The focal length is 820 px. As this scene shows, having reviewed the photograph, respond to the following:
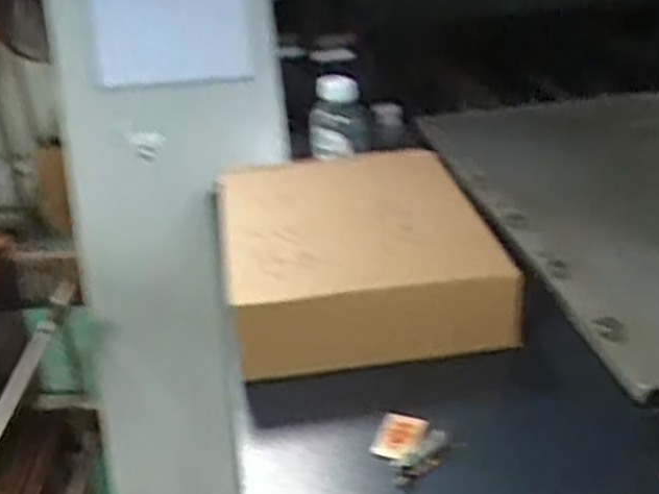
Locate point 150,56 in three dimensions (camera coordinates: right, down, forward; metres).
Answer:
(-0.296, -0.315, 1.361)

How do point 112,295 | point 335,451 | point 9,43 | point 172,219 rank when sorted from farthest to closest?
point 9,43, point 112,295, point 172,219, point 335,451

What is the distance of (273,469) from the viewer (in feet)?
2.112

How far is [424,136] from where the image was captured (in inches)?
51.77

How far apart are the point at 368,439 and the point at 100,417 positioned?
0.655 m

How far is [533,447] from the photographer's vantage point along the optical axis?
2.157ft

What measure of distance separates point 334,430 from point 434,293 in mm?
147

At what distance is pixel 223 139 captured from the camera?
1.187 meters

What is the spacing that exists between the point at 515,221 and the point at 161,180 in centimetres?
52.3

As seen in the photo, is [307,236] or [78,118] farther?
[78,118]

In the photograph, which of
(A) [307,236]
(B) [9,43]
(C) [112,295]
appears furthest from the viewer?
(B) [9,43]

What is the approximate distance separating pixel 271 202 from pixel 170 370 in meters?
0.383

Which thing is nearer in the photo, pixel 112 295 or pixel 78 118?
pixel 78 118

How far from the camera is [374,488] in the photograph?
617 millimetres

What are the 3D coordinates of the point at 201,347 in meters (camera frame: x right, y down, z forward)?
(-0.174, 0.137, 1.118)

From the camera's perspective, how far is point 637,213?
0.963 metres

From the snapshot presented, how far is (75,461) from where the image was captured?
1.224 m

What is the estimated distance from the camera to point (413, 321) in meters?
0.735

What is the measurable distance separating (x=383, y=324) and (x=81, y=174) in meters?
0.700

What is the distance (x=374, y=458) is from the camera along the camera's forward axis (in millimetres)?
653

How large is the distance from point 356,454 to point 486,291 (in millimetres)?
187

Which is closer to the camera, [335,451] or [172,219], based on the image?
[335,451]

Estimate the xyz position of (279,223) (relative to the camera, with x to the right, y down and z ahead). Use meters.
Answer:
(-0.051, -0.024, 0.850)
